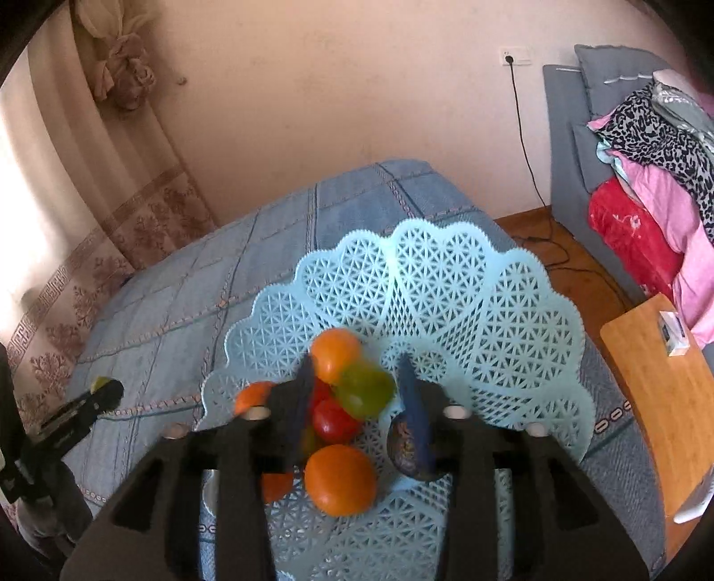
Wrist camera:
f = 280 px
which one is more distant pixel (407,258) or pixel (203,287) Seen from the camera, of pixel (407,258) and pixel (203,287) the further one is pixel (203,287).
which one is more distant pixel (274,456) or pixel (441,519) Seen from the camera, of pixel (274,456) and pixel (441,519) the further one is pixel (441,519).
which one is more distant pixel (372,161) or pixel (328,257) Seen from the camera, of pixel (372,161) and pixel (328,257) the further one is pixel (372,161).
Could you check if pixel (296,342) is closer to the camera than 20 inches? yep
